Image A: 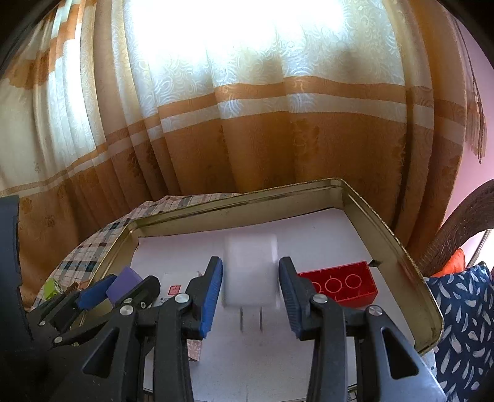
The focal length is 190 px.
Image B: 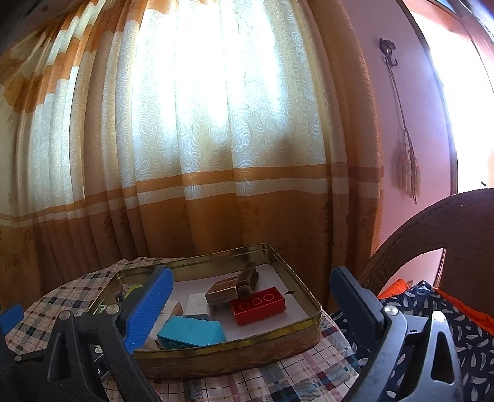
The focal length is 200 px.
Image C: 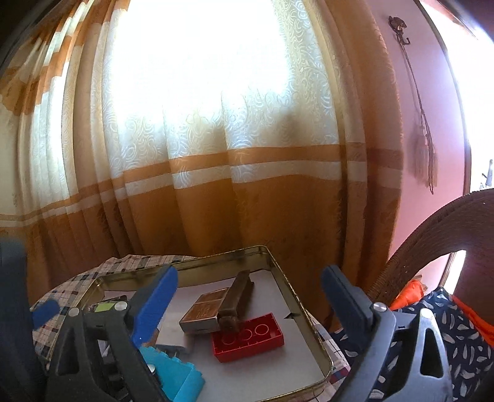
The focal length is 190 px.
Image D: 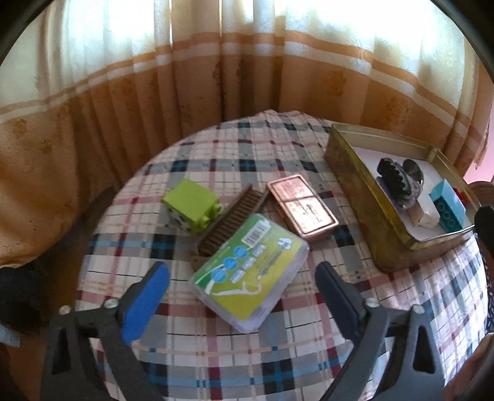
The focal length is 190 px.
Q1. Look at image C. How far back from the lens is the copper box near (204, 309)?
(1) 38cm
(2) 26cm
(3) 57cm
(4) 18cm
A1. (4)

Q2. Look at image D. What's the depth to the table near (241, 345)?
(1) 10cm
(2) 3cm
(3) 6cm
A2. (1)

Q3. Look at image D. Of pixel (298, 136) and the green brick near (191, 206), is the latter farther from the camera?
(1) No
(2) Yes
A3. (1)

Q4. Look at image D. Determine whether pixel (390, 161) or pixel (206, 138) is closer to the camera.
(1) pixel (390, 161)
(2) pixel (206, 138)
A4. (1)

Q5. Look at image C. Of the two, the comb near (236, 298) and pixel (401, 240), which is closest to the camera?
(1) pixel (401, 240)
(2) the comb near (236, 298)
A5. (2)

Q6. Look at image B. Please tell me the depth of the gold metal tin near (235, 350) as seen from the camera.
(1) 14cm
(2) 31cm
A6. (1)

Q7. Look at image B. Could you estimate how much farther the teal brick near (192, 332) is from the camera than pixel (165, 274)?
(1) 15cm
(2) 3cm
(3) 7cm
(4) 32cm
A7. (3)

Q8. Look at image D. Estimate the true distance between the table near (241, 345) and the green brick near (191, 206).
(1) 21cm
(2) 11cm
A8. (2)

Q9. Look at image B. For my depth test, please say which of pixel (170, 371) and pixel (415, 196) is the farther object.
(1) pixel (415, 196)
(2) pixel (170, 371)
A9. (1)

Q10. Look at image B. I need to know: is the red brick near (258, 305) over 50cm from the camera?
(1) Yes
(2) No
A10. (2)

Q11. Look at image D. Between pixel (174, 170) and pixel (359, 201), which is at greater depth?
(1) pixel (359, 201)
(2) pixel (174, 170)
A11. (2)

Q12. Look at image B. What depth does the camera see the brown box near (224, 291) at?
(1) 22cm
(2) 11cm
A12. (1)

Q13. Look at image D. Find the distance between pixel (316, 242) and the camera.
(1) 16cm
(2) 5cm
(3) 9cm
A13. (1)

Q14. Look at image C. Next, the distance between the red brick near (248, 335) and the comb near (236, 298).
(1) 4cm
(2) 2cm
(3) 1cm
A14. (1)

